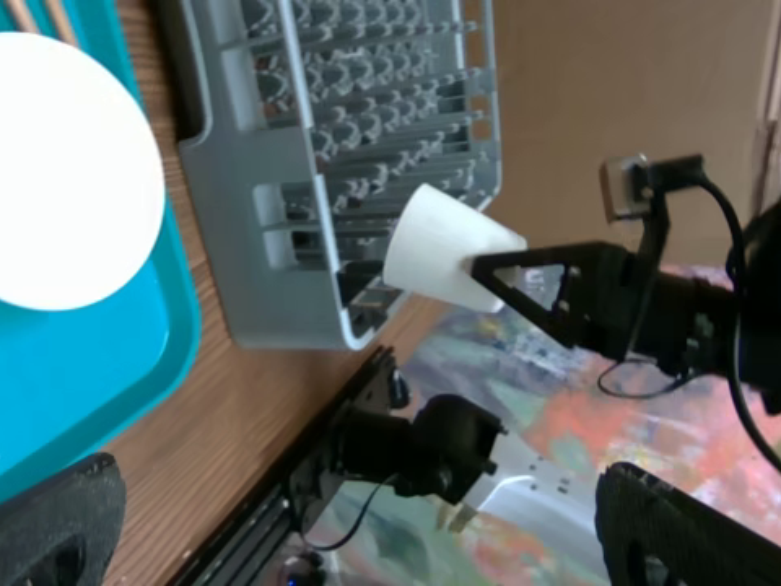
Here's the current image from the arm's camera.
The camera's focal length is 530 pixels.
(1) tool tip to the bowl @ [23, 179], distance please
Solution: From the fingertips, the distance to the bowl @ [23, 179] comes to 25 cm.
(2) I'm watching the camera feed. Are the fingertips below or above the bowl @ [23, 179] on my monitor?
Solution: The fingertips appear below the bowl @ [23, 179] in the photo.
